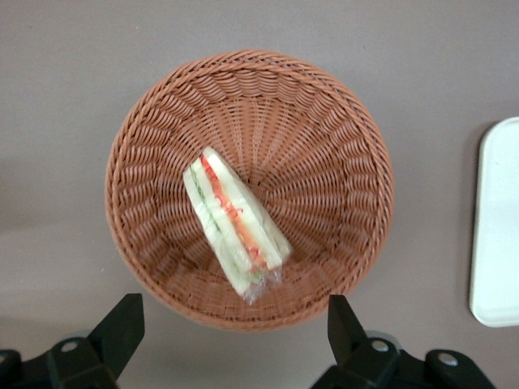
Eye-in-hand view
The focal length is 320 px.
Give your best guess for how wide the basket is. I need it in metres. Format: JSON

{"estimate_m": 0.288}

Work out how far the sandwich is from the camera's viewpoint. I need it in metres. Format: JSON

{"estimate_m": 0.281}

Distance between the sandwich at (236,223) and the basket at (324,178) please
I need it in metres. Format: JSON

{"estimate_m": 0.127}

